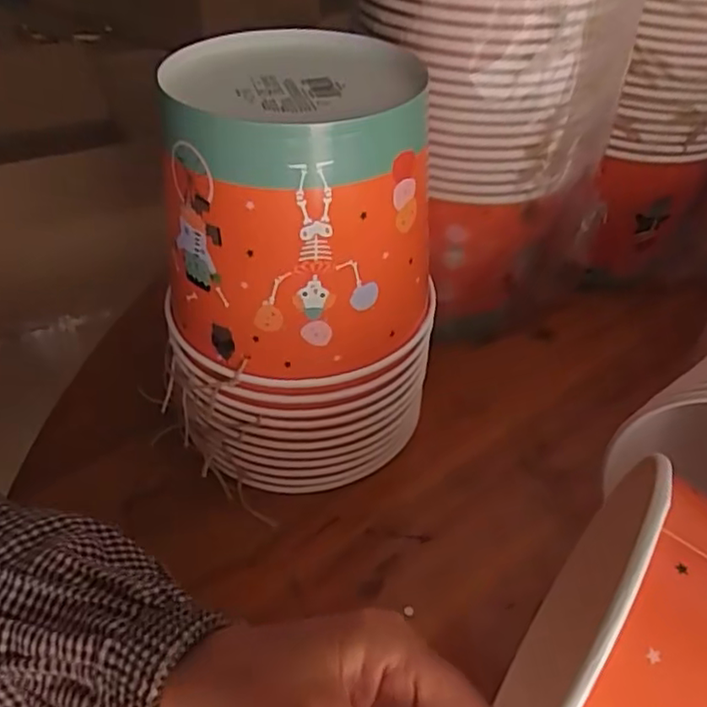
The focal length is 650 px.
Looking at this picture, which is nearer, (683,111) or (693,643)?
(693,643)

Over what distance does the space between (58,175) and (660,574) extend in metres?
0.630

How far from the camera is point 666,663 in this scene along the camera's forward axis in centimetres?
18.7

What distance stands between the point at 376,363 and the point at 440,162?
0.143m

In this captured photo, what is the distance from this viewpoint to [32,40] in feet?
4.004

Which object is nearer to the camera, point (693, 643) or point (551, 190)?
point (693, 643)

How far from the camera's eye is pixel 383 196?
0.987ft

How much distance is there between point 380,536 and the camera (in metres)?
0.383

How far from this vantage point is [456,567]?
375mm

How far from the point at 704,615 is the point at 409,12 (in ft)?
1.054

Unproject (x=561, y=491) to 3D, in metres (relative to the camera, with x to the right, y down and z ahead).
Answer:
(0.135, 0.090, 0.424)

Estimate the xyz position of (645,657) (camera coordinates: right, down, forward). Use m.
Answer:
(0.084, 0.088, 0.188)

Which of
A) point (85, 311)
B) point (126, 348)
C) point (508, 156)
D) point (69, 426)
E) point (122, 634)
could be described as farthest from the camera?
point (85, 311)

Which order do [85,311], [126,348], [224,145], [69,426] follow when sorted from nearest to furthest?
[224,145]
[69,426]
[126,348]
[85,311]

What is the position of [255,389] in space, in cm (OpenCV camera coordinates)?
(-5.3, 1.9, 34.9)

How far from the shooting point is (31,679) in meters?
0.242

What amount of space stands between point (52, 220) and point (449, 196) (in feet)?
1.485

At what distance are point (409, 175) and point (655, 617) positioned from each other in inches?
8.13

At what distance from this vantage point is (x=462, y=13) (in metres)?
0.347

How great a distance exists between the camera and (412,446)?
1.393 ft

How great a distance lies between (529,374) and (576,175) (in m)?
0.151

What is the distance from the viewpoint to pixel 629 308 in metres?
0.564

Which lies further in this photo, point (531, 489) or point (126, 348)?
point (126, 348)
